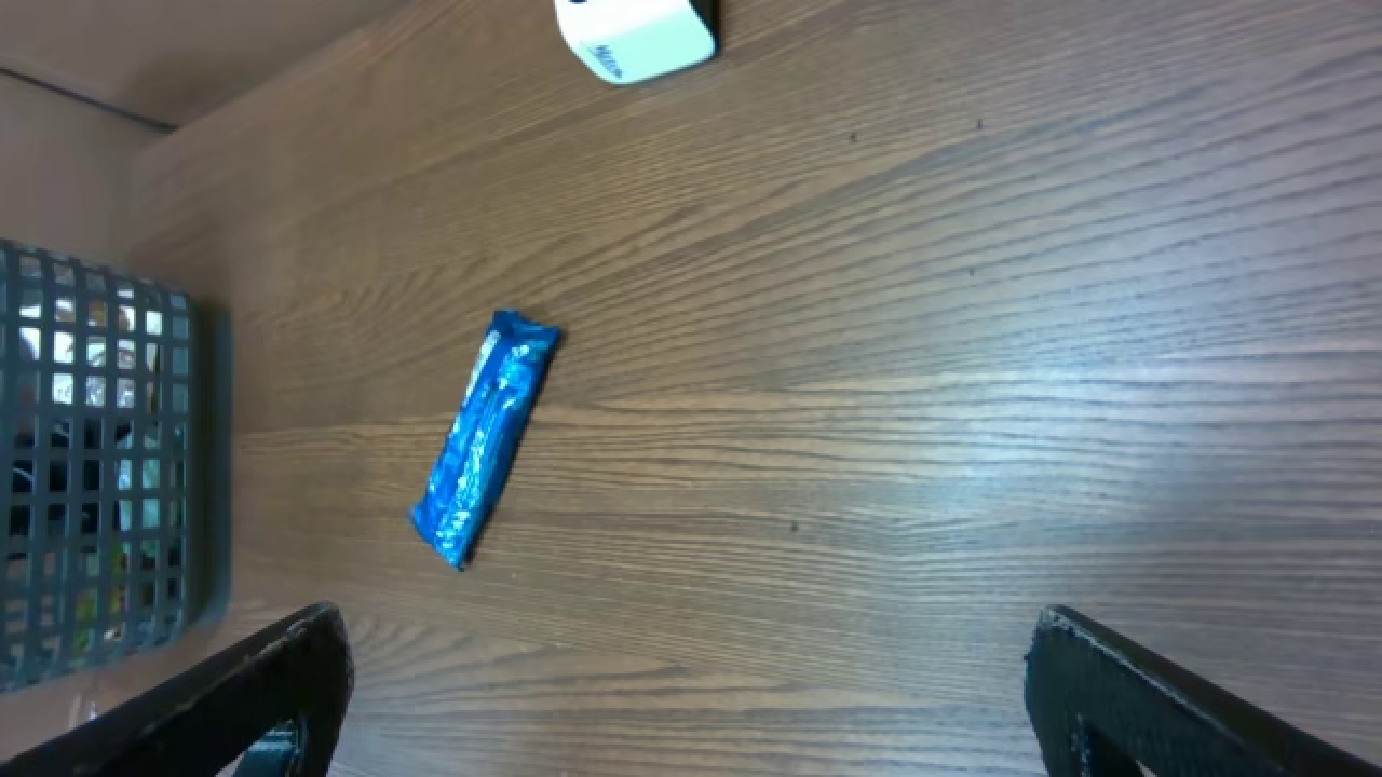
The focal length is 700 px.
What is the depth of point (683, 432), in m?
0.434
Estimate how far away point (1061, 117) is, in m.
0.338
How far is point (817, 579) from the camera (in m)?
0.382
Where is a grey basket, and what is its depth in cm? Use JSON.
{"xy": [98, 387], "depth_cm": 60.9}
